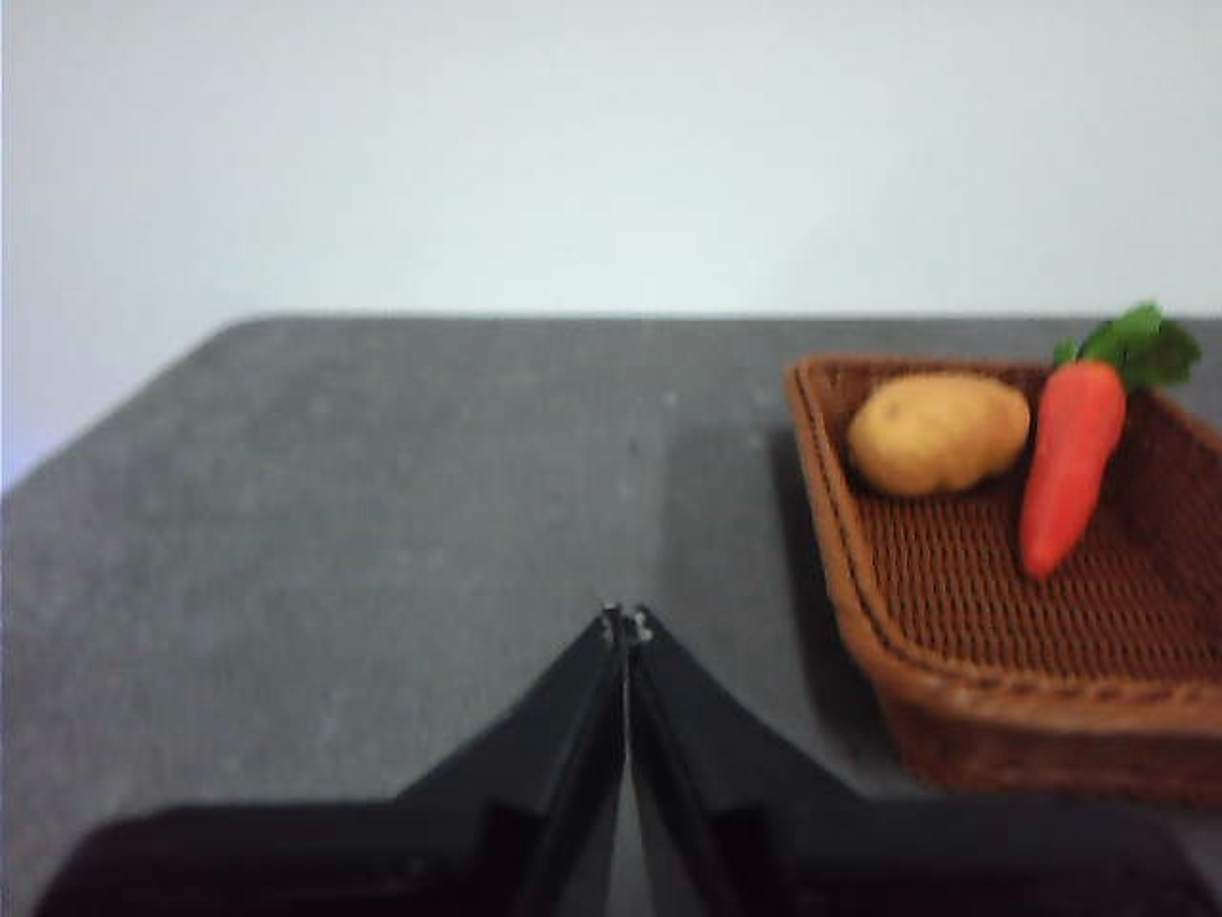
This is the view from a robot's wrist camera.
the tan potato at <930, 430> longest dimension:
0.09 metres
